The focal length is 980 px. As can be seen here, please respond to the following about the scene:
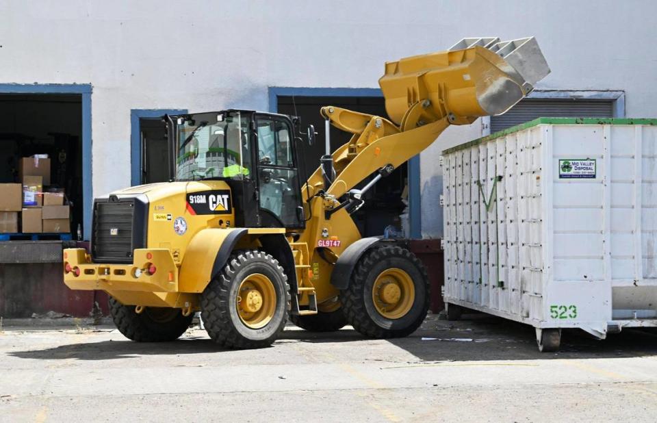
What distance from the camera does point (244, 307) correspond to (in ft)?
39.0

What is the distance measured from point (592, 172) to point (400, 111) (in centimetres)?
410

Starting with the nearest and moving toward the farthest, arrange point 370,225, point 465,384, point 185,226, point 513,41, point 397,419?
point 397,419 → point 465,384 → point 185,226 → point 513,41 → point 370,225

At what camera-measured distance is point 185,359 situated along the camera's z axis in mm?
11102

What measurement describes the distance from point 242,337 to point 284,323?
68 cm

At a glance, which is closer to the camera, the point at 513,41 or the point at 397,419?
the point at 397,419

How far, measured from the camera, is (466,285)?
47.9ft

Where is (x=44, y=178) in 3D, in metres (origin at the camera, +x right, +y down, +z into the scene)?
(-4.82, -0.55, 16.64)

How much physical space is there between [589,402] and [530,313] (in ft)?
11.7

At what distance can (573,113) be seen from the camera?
18.0 m

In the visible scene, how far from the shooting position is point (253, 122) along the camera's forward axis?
41.0 feet

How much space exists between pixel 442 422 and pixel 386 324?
19.2 ft

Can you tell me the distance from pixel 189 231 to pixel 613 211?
502 cm

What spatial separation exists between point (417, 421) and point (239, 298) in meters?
4.78

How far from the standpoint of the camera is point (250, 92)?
17.0 metres

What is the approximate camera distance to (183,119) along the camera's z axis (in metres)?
13.0

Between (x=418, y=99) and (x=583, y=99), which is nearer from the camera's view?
(x=418, y=99)

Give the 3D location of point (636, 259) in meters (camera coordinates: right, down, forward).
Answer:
(3.57, 0.56, 11.34)

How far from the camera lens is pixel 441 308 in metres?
17.1

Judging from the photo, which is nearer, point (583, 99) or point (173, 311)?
point (173, 311)

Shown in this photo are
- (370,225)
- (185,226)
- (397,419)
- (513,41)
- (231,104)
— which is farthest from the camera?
(370,225)

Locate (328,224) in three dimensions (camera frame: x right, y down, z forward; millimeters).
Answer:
(5, 176, 13625)

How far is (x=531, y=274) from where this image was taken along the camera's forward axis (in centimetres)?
1163
